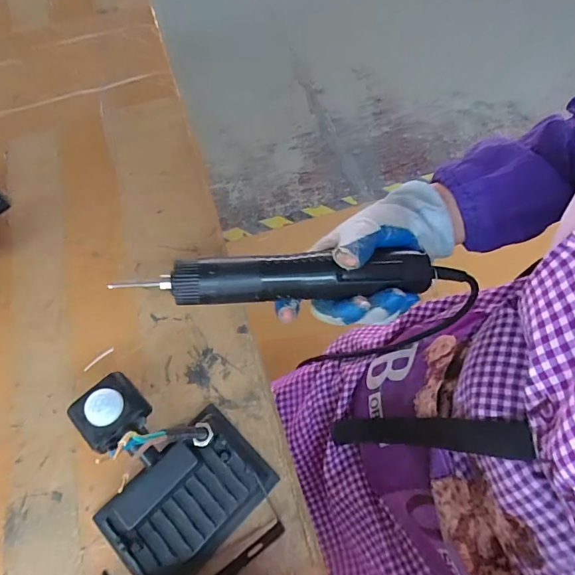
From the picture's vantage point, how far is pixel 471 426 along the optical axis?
0.337 metres

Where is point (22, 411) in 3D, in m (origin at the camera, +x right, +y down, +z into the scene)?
(-0.210, 0.098, 0.331)

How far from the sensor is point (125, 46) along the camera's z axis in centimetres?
53.1

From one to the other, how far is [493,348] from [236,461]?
226 mm

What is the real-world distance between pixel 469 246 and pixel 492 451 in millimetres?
167

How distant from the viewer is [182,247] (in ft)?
1.288

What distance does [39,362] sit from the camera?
0.346 m

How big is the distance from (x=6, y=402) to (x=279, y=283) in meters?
0.240

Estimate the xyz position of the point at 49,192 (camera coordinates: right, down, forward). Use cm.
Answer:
(-24.3, -9.7, 42.2)

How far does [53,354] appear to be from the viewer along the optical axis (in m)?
0.348

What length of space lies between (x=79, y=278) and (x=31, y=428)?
0.127 m

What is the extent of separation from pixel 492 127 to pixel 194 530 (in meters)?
1.740

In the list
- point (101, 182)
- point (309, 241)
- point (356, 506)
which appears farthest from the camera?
point (309, 241)

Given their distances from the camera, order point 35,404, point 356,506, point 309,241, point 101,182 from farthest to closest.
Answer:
point 309,241, point 356,506, point 101,182, point 35,404

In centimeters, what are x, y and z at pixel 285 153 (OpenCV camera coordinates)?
(-1.1, -49.4, 155.1)

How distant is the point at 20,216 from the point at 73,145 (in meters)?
0.099

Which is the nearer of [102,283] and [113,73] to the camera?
[102,283]

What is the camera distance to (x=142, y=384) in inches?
13.43

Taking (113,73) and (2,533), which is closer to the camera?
(2,533)

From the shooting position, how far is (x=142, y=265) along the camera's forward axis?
1.255 feet

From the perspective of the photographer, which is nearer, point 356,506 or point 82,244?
point 82,244

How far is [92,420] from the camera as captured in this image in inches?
10.50

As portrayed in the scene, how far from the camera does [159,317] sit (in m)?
0.363
